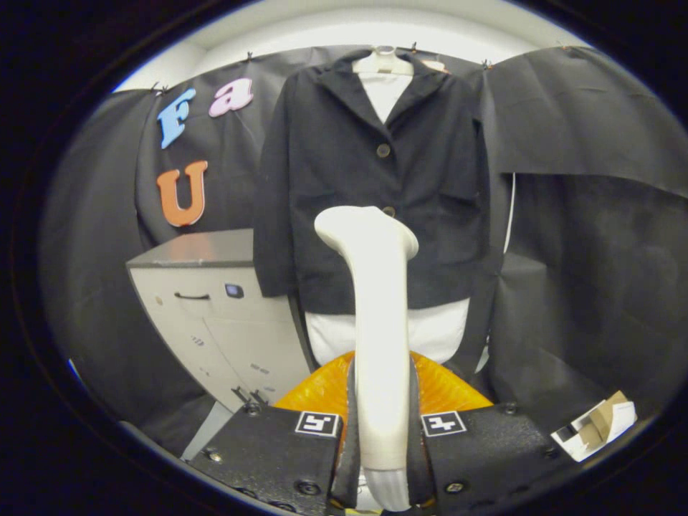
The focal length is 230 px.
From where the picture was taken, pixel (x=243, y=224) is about 87.7 cm away.
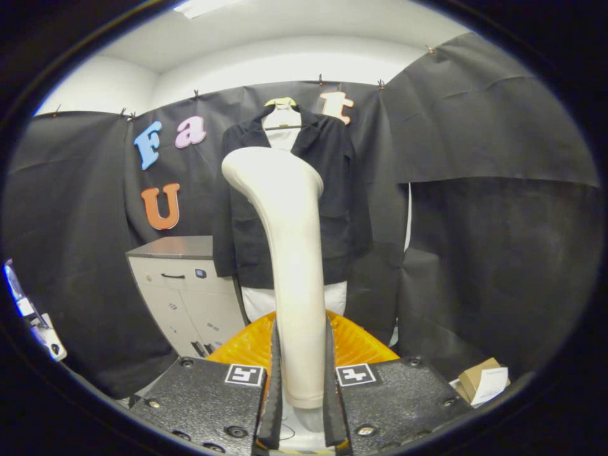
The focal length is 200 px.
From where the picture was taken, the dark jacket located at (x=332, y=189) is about 58.9 cm away.
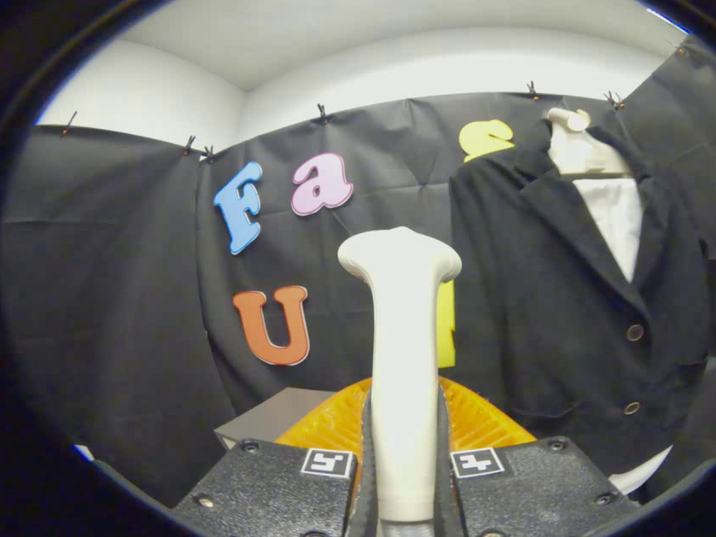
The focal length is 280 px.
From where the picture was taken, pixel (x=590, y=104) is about 56.5 cm away.
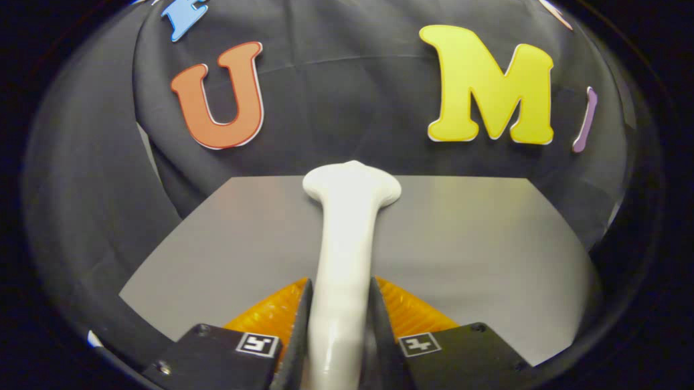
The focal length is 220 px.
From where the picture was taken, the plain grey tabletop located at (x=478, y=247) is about 15.0 cm away.
